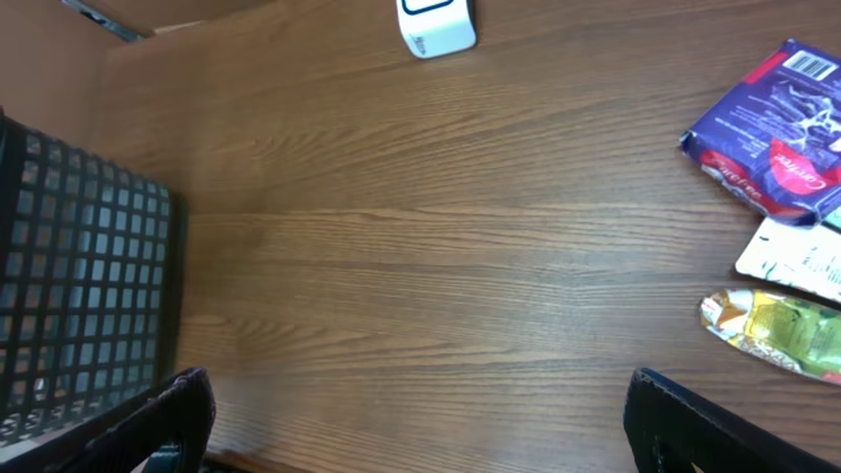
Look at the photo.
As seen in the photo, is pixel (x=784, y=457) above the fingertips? No.
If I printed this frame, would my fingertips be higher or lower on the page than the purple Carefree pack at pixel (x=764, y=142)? In the frame, the fingertips appear lower than the purple Carefree pack at pixel (x=764, y=142).
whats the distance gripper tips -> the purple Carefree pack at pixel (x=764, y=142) I estimate 16.2 in.
